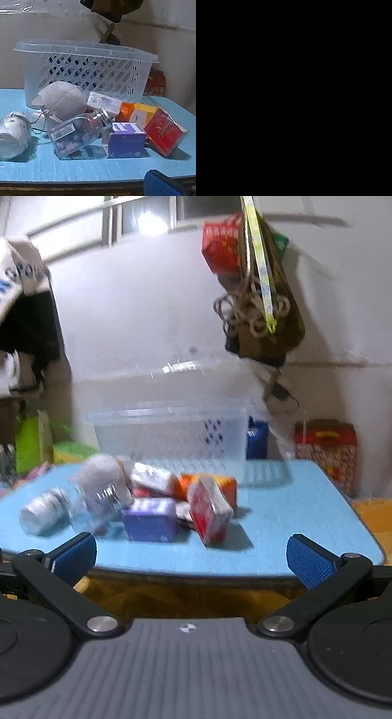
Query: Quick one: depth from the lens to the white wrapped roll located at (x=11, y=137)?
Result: 26.6 centimetres
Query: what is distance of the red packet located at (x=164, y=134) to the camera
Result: 33.4 centimetres
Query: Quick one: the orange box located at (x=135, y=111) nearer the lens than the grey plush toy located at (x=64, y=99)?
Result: No
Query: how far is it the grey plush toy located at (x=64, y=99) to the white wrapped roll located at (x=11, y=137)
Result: 8.9 centimetres
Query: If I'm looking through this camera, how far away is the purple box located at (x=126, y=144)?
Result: 31.3 centimetres
